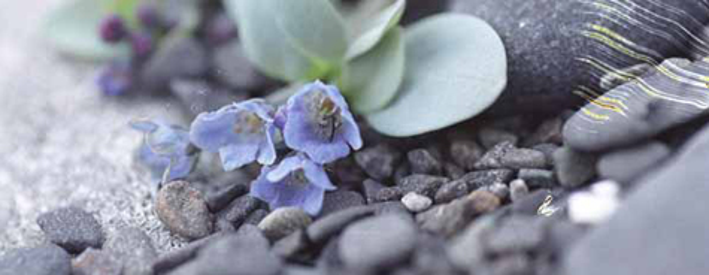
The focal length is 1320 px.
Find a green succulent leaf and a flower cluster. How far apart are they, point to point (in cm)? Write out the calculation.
Green succulent leaf: at (445, 75), depth ≈ 16.9 cm
Flower cluster: at (288, 126), depth ≈ 16.0 cm
Gap across the image ≈ 2.1 cm
Depth gap = 16.9 - 16.0 = 0.9 cm
Straight-line distance = √(gap across the image² + depth gap²) = √(2.1² + 0.9²) = 2.3 cm
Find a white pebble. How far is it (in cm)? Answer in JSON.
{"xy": [594, 204], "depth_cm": 13.8}
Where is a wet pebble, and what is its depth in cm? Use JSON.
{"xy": [72, 229], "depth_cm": 16.2}
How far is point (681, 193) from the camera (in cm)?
13.1
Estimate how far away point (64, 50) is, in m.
0.221
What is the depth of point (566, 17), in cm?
16.7
